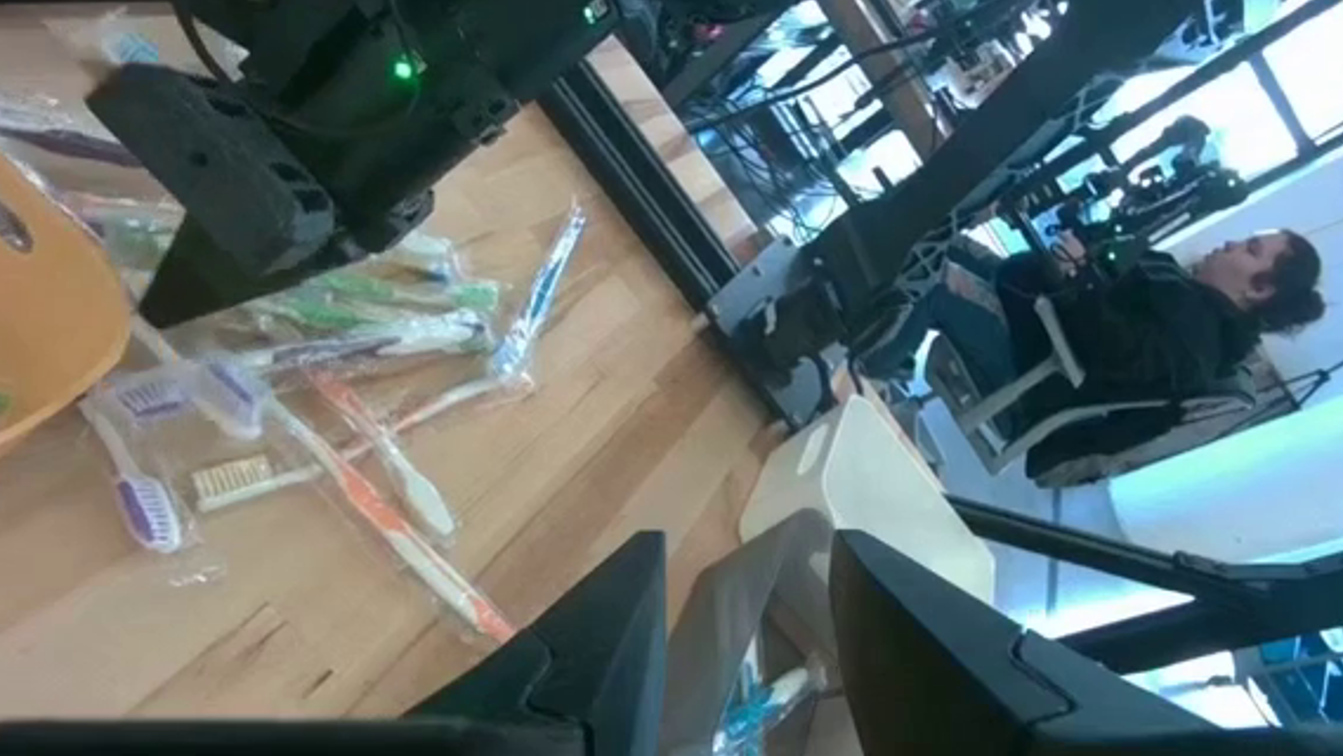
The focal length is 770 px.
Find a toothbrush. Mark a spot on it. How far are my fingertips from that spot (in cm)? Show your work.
Where the fingertips would meet: pixel (762, 552), depth: about 11.0 cm
Toothbrush: pixel (421, 497), depth: about 36.4 cm
Forward = object depth - fingertip depth = 36.4 - 11.0 = 25.4 cm
Right of the fingertips: about -13.9 cm
Down from the fingertips: about 1.9 cm
Total distance = sqrt(forward^2 + right^2 + down^2) = sqrt(25.4^2 + (-13.9)^2 + 1.9^2) = 29.0 cm
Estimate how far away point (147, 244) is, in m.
0.313
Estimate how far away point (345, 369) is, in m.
0.361
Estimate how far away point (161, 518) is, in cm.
28.4
